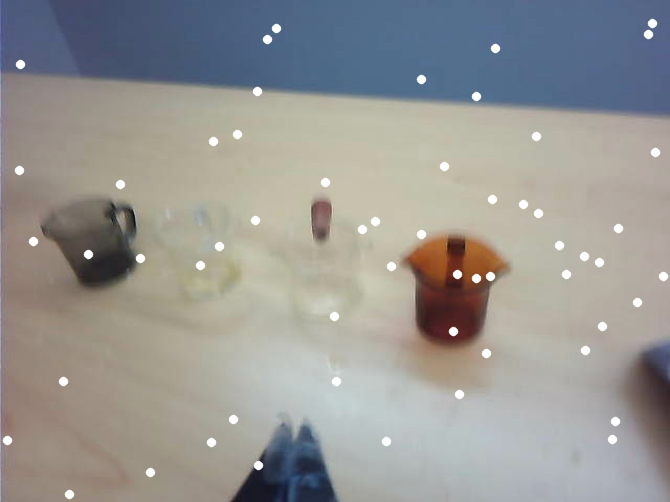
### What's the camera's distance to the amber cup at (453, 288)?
30.8 cm

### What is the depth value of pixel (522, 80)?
106.1 cm

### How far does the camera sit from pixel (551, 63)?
101.4 cm

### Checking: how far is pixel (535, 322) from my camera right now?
35.1 cm

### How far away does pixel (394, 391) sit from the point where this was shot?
31.5 cm

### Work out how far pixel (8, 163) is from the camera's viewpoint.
63.8 cm

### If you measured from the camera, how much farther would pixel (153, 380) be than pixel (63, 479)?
5.2 cm

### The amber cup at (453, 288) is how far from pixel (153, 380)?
21.9 cm

